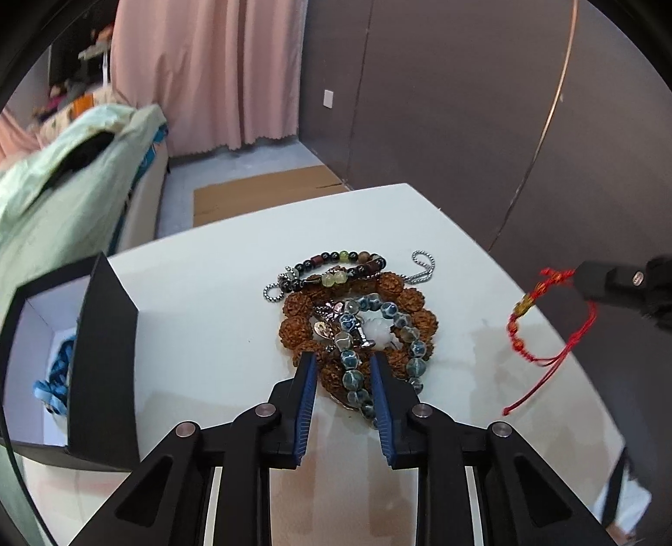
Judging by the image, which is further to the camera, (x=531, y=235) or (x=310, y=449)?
(x=531, y=235)

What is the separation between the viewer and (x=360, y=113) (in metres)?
0.925

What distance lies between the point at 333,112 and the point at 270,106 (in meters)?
0.455

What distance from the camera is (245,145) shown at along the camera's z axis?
1.533 metres

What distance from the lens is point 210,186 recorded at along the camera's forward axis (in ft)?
3.777

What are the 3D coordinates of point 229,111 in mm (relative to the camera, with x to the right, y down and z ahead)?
(-584, -893, 1185)

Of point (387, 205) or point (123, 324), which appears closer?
point (123, 324)

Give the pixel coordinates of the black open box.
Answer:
[106, 336]

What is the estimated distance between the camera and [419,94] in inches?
24.91

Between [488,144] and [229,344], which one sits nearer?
[229,344]

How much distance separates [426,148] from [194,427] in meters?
0.810

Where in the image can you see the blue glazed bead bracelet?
[355, 381]

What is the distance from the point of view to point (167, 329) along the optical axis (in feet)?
0.495

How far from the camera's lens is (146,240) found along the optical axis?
2.109ft

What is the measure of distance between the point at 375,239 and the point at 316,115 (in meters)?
1.348

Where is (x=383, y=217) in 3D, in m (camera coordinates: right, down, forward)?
(0.045, -0.053, 0.249)

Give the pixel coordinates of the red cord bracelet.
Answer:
(524,319)

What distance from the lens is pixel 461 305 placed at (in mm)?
182

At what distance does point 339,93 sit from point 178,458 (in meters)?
1.294

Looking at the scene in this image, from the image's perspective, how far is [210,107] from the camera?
3.795ft
